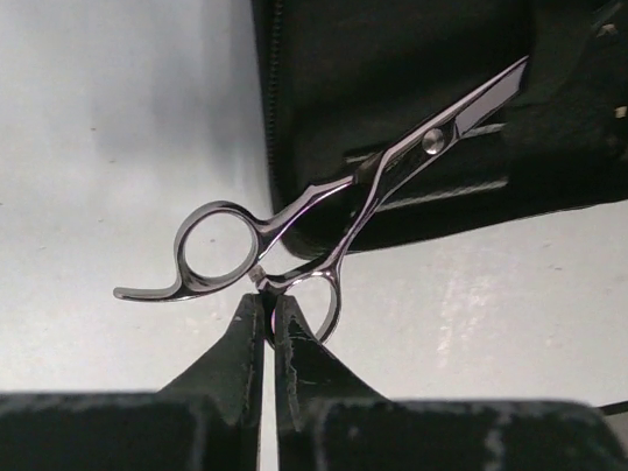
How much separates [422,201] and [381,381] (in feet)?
0.338

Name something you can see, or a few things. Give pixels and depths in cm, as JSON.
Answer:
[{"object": "silver scissors", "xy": [434, 141], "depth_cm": 14.5}]

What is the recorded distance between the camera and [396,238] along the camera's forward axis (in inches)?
6.95

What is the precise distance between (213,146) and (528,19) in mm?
98

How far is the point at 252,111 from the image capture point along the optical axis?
151mm

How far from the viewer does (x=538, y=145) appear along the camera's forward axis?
17.4 cm

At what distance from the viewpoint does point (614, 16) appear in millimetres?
156

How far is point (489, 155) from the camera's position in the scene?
6.69 inches

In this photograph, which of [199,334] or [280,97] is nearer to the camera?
[280,97]

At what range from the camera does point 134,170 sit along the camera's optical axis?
0.150 m

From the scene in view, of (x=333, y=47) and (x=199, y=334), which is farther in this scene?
(x=199, y=334)

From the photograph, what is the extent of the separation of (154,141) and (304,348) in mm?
83

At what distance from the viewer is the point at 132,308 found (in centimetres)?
17.7

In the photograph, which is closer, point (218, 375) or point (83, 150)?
point (218, 375)

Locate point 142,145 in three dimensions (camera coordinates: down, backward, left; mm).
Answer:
(-27, -147, 51)

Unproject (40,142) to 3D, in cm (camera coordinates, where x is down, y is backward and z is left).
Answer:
(-2.7, -13.8, 7.8)

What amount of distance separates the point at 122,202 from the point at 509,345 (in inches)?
7.50

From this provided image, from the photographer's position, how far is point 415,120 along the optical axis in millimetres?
155
